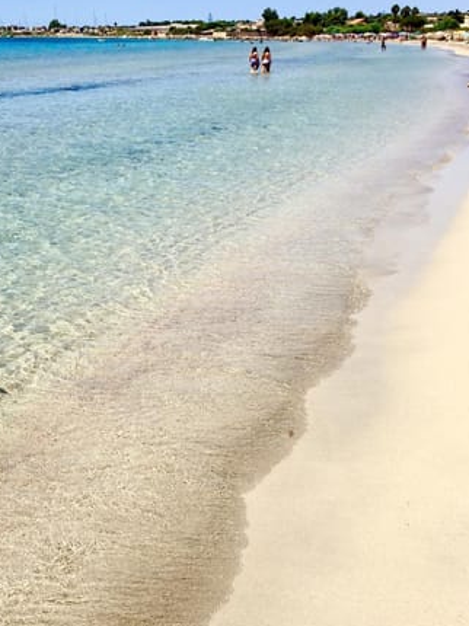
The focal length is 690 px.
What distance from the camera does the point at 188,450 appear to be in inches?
219

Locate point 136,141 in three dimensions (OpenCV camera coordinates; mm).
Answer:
(-3167, -5495, 22150)

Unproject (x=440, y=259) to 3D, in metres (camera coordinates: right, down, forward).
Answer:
(3.01, -0.77, 10.26)

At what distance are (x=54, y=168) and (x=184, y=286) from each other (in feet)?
32.8

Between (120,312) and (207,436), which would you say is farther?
(120,312)

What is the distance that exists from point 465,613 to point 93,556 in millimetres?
2256

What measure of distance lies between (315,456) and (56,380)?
274cm

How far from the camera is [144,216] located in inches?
505

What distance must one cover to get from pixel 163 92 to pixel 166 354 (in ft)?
121

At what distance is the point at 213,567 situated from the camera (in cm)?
431

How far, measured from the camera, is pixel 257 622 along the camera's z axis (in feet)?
12.6

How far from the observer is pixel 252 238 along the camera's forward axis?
1153 centimetres

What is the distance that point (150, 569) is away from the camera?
430 cm

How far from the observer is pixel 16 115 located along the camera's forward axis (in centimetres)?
2989

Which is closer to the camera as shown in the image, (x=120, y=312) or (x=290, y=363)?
(x=290, y=363)

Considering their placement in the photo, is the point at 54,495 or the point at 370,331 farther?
the point at 370,331

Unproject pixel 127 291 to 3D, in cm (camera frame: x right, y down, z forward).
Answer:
(-142, -28, 907)

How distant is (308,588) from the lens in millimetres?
4035

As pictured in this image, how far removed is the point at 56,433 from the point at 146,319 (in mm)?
2660

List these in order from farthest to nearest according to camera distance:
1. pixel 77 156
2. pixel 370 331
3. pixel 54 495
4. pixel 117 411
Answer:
1. pixel 77 156
2. pixel 370 331
3. pixel 117 411
4. pixel 54 495

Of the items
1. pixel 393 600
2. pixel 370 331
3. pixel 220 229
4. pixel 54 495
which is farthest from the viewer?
pixel 220 229

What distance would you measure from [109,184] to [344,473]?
11.9m

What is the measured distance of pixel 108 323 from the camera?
319 inches
